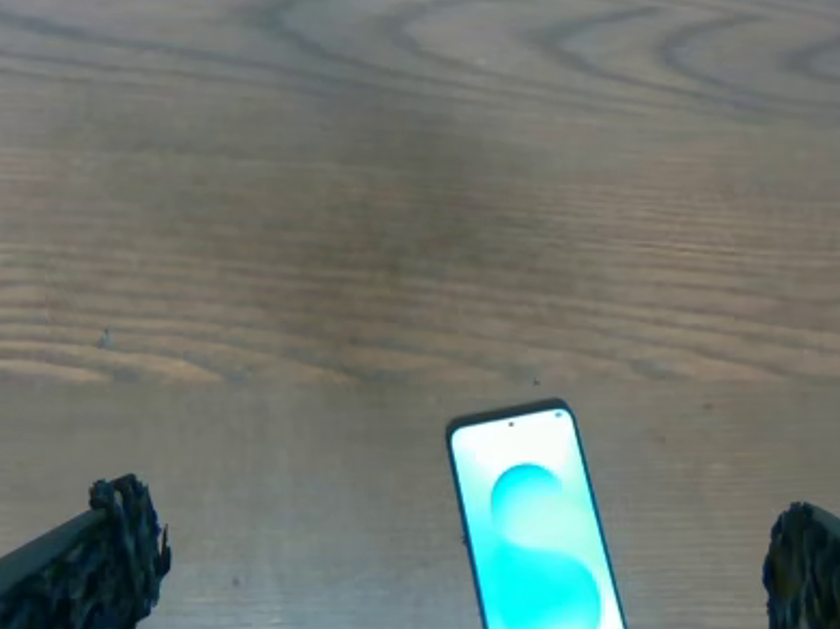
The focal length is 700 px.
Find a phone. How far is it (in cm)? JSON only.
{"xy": [528, 505], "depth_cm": 38.6}
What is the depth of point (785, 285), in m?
0.466
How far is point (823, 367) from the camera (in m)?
0.450
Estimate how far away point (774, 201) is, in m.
0.487
